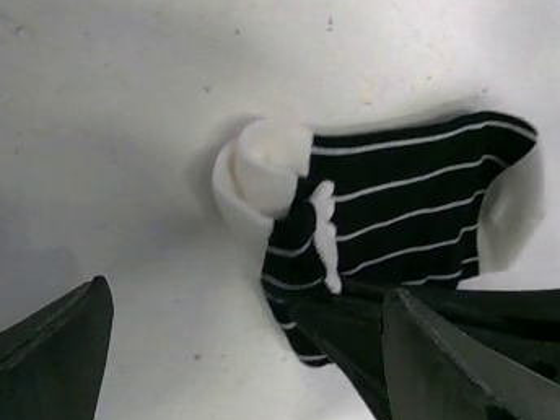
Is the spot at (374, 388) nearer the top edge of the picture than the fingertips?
No.

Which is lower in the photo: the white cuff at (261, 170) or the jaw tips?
The jaw tips.

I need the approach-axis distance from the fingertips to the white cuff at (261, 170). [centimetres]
Approximately 5 cm.

